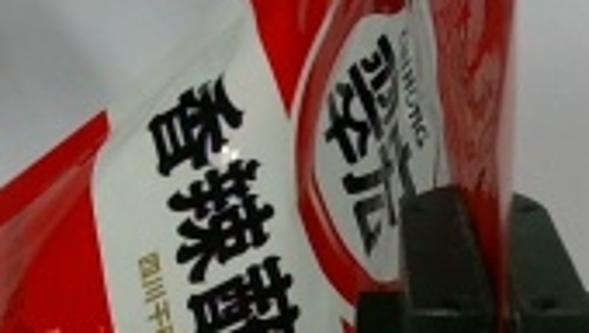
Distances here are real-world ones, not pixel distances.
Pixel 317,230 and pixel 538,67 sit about 15 centimeters from each other.
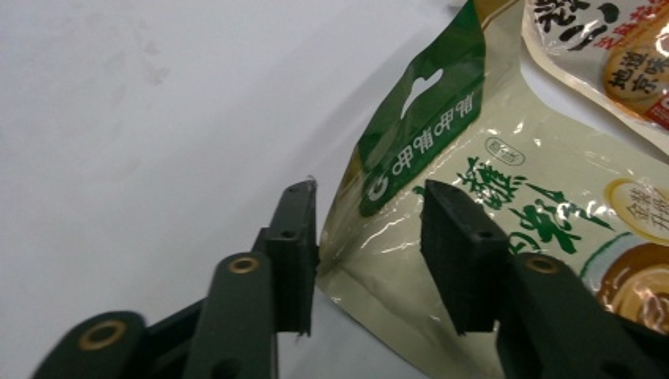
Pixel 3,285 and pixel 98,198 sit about 5 centimeters from each other.
